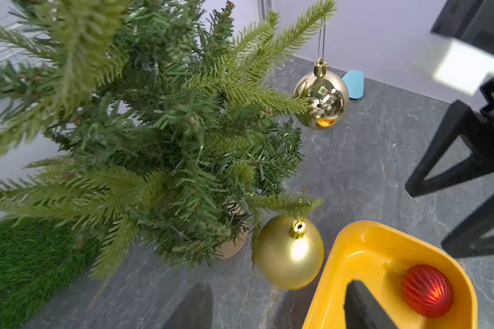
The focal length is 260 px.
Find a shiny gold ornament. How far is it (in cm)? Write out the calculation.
Position in the image: (321, 87)
Edges: (301, 121), (339, 77)
Size in the image = √((339 - 301)² + (121 - 77)²) = 58 px
Actual size ≈ 5.6 cm
Distance from the camera = focal length × actual size / size in the image = 260 × 5.6 / 58 = 25.1 cm
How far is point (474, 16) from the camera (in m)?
0.12
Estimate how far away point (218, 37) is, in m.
0.23
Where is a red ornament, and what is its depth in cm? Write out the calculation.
Position in the image: (427, 287)
Edges: (411, 307), (443, 275)
Size in the image = √((443 - 411)² + (307 - 275)²) = 45 px
Actual size ≈ 5.6 cm
Distance from the camera = focal length × actual size / size in the image = 260 × 5.6 / 45 = 32.4 cm
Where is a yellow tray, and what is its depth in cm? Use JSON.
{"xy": [373, 252], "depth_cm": 39.1}
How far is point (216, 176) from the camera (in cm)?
20.6
